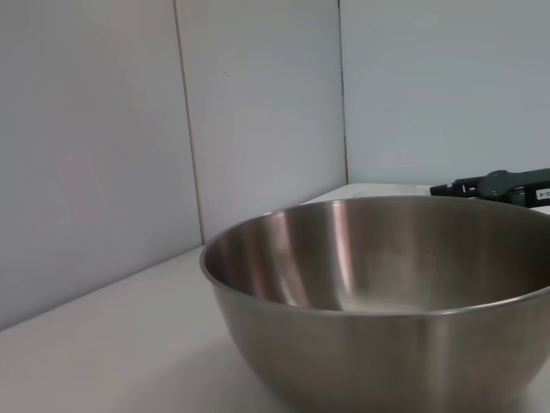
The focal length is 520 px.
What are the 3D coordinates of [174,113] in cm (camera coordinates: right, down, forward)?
(-10.8, -10.9, 59.8)

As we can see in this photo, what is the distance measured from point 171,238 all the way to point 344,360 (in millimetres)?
407

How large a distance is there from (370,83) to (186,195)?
42.3cm

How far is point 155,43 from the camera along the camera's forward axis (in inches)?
22.43

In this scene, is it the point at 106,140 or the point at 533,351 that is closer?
the point at 533,351

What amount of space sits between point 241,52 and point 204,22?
7.3cm

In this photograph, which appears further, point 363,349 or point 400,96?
point 400,96

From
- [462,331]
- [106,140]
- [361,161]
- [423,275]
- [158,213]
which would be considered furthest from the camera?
[361,161]

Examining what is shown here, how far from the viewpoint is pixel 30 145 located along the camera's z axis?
1.534 feet

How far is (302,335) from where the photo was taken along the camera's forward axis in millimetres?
235

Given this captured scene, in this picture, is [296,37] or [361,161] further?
[361,161]

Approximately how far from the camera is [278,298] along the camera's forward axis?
382 millimetres

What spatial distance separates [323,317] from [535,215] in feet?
0.57

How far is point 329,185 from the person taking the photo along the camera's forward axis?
895 mm

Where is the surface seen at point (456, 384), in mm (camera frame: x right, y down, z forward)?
(81, 76, 229)

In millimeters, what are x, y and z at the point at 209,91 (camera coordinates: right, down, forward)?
(-73, -143, 641)

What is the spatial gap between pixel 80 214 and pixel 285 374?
0.33 m

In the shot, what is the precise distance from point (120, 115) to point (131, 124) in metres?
0.01

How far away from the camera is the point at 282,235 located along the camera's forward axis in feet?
1.31

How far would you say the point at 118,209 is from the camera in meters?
0.55

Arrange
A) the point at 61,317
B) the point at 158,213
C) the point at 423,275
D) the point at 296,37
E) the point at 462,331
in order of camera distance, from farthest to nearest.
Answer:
the point at 296,37, the point at 158,213, the point at 61,317, the point at 423,275, the point at 462,331

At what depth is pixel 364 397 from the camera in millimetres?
236

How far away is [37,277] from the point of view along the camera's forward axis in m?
0.48
